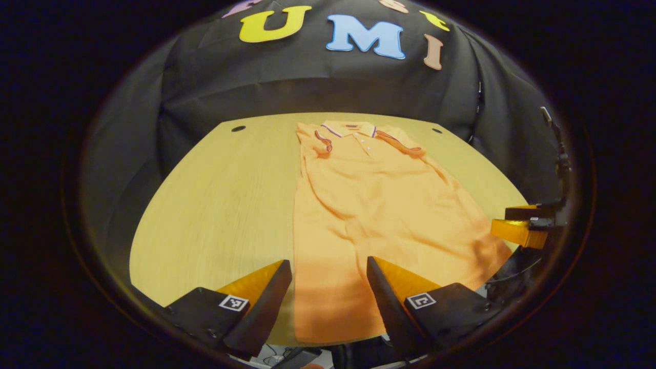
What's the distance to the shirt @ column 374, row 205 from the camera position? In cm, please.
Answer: 25.6 centimetres
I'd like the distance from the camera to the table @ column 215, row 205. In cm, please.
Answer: 24.5 centimetres
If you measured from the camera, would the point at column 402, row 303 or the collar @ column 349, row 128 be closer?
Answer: The point at column 402, row 303
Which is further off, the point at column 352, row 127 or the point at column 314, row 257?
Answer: The point at column 352, row 127
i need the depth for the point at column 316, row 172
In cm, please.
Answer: 31.3 centimetres
